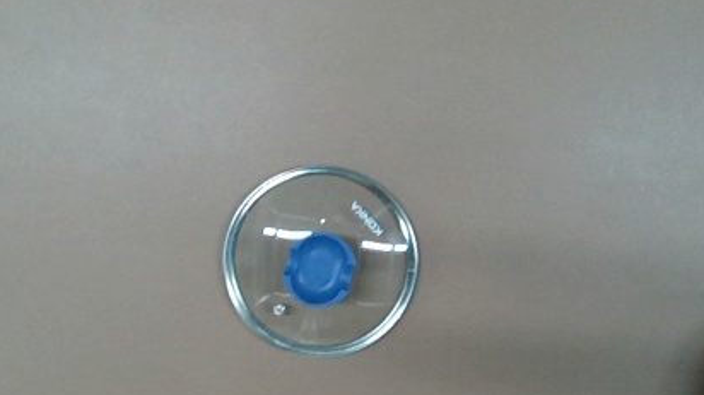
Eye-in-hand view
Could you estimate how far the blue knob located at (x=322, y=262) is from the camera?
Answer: 53.1 cm
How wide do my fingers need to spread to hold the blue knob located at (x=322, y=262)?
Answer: 5.3 cm
